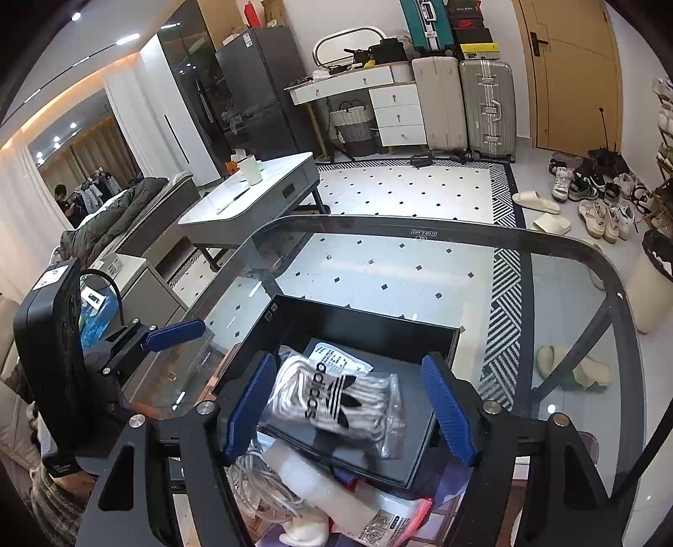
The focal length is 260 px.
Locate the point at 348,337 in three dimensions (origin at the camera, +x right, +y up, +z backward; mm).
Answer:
(-1, -43, -244)

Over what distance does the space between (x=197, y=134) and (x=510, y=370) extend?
3.404 m

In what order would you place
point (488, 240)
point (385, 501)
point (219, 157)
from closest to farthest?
1. point (385, 501)
2. point (488, 240)
3. point (219, 157)

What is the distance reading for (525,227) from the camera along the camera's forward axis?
90.8cm

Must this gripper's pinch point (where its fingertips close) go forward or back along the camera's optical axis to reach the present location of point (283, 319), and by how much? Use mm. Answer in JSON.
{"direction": "forward", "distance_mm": 122}

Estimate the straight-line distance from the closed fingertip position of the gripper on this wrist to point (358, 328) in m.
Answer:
0.098

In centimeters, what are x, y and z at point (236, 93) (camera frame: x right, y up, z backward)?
(-101.6, 178.5, -164.5)

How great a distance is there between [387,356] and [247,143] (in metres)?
2.638

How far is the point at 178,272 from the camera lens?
146.3 centimetres

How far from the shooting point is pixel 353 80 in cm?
134.3

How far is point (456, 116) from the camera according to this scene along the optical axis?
129.1cm

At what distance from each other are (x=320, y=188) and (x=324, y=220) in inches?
50.86

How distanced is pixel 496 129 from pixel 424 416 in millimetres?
1745

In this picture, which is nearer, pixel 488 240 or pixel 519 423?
pixel 519 423

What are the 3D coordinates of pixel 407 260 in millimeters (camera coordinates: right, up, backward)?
(218, 117, -957)

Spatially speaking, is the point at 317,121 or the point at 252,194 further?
the point at 317,121

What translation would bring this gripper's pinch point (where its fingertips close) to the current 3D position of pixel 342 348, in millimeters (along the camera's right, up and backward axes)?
(-8, -21, -127)

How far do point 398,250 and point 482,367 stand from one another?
22.14 inches

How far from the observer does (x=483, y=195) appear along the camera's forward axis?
1.139 meters

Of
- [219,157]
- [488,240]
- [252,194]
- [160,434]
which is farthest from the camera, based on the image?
[219,157]

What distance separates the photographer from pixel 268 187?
953 millimetres

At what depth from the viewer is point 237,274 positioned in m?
0.477

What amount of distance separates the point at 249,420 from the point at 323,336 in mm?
190

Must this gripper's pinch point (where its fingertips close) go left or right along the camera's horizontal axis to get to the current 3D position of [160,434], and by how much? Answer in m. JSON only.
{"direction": "left", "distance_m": 0.060}

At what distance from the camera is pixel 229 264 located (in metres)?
0.470

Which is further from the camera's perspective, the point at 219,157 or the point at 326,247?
the point at 219,157

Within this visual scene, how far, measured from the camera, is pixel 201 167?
102.13 inches
